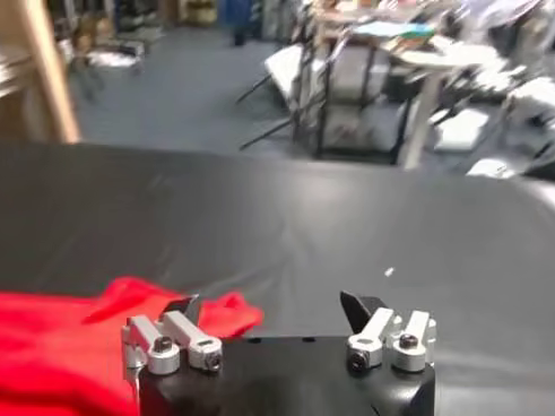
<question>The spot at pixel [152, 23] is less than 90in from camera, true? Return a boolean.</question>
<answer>False</answer>
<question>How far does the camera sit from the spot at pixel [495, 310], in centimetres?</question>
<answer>It's 37cm away.</answer>
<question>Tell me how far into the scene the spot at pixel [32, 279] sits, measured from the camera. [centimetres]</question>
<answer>Estimated at 35cm.</answer>
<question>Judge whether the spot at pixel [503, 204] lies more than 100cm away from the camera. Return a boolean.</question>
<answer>False</answer>
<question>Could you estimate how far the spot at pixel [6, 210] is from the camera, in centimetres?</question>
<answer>It's roughly 44cm from the lens.</answer>
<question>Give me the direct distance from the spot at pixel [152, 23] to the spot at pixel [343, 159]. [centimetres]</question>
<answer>Around 475cm, point to point.</answer>
